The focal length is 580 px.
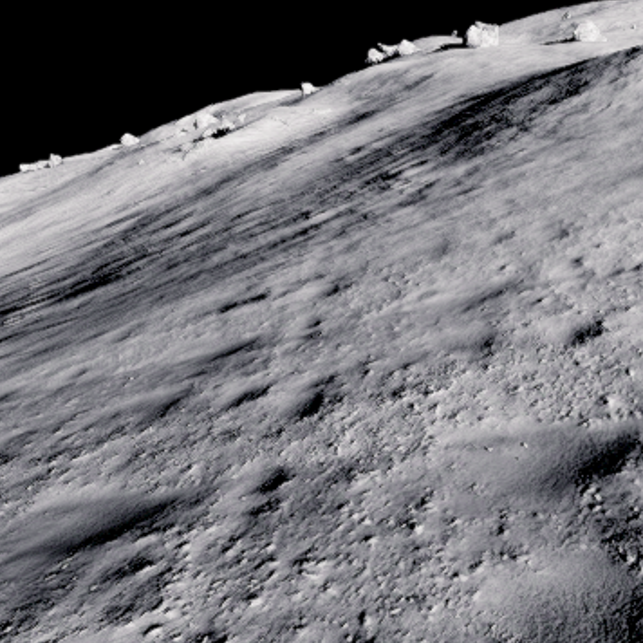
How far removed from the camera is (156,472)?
617cm

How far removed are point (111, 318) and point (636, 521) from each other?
1152 cm

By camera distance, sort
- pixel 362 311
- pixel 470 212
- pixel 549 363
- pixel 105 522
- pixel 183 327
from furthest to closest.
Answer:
pixel 470 212 → pixel 183 327 → pixel 362 311 → pixel 549 363 → pixel 105 522

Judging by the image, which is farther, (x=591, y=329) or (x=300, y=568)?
(x=591, y=329)

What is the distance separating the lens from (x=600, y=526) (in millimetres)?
3966

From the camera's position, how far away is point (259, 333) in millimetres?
9572

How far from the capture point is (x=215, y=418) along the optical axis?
7.02 metres

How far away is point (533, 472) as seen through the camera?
471cm

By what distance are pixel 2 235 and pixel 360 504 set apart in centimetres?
3937

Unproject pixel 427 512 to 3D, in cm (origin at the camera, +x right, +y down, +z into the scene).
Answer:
(81, 143, 453)

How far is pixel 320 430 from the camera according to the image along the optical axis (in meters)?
6.11

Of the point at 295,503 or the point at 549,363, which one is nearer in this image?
the point at 295,503

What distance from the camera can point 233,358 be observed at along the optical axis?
28.9 feet

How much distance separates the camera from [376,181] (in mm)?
18761

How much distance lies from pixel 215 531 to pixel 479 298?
5184mm

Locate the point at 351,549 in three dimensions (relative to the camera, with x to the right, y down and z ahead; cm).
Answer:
(22, 162, 432)

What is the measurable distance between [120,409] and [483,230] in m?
7.32

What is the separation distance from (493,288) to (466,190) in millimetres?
6331

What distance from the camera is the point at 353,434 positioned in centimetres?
591

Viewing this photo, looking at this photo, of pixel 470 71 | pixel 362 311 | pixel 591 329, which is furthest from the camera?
pixel 470 71

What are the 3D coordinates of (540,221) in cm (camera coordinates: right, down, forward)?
(415, -192, 1066)

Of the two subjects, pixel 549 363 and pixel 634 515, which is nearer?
pixel 634 515

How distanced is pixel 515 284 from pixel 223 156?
114ft
